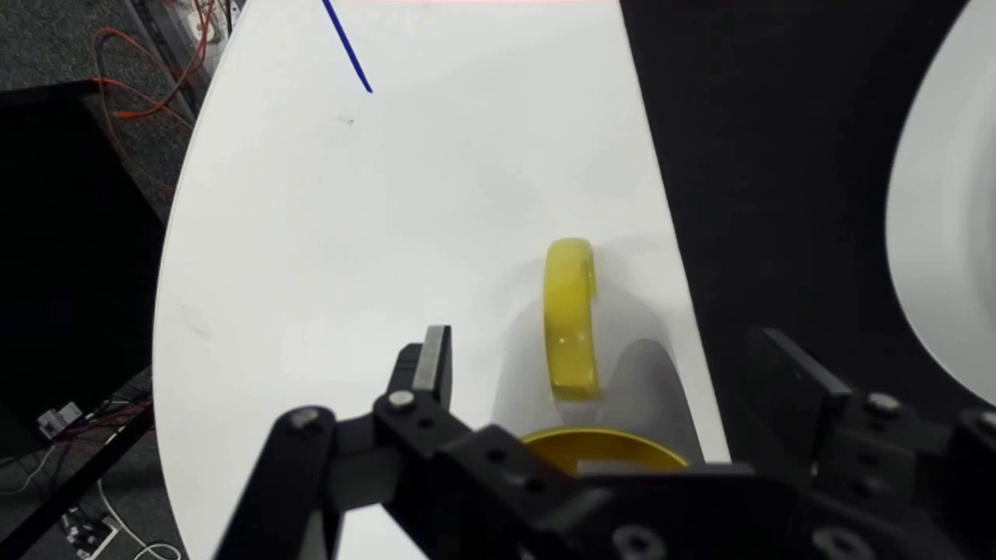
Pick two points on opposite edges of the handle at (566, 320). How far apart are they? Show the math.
Real size: about 1.5 cm
Edges: (543, 321), (591, 319)
Apparent size = sqrt((591 - 543)^2 + (321 - 319)^2) = 48 px
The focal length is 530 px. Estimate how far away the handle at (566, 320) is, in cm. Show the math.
Depth = focal length * real size / apparent size = 530 * 1.5 / 48 = 16.6 cm
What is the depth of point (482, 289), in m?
0.26
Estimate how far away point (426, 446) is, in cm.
10.0
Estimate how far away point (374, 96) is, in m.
0.22
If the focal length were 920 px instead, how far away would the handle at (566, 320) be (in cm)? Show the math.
Depth = focal length * real size / apparent size = 920 * 1.5 / 48 = 28.8 cm
